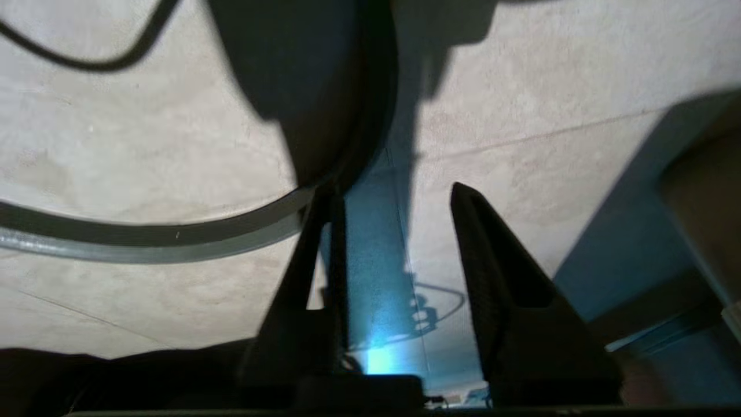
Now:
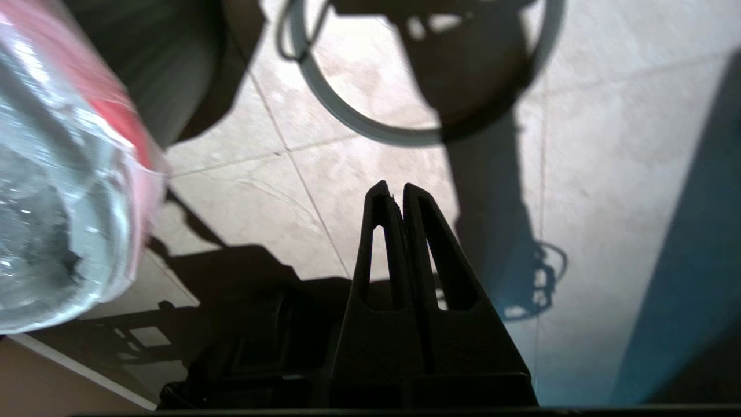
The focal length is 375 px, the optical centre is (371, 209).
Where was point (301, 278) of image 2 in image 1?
[107, 358]
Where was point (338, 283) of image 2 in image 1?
[165, 354]
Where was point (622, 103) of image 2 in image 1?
[509, 172]
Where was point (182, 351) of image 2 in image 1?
out of view
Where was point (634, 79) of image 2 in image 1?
[529, 144]
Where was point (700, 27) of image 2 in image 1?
[631, 76]
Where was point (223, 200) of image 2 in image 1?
out of view
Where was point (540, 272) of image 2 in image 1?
[420, 313]
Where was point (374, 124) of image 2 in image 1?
[101, 227]
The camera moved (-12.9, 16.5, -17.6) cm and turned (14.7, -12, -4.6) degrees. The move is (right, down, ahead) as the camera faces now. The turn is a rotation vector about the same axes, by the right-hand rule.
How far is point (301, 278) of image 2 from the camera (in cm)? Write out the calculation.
In image 1: (107, 358)
Lens distortion: small
Corrected for the turn = (107, 358) rotated by (-14.7, 12, 4.6) degrees = (171, 436)
Disparity in y = 436 - 278 = 158 px
Pixels from centre = 436 - 209 = 227 px
Depth = (focal length * move down - pixels from centre * move ahead) / disparity = (375 * 16.5 - 227 * (-17.6)) / 158 = (6187.5 - (-3995.2)) / 158 = 10182.7 / 158 = 64.4 cm
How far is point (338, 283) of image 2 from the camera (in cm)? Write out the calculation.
In image 1: (165, 354)
Lens distortion: small
Corrected for the turn = (165, 354) rotated by (-14.7, 12, 4.6) degrees = (224, 443)
Disparity in y = 443 - 283 = 160 px
Pixels from centre = 443 - 209 = 234 px
Depth = (focal length * move down - pixels from centre * move ahead) / disparity = (375 * 16.5 - 234 * (-17.6)) / 160 = (6187.5 - (-4118.4)) / 160 = 10305.9 / 160 = 64.4 cm
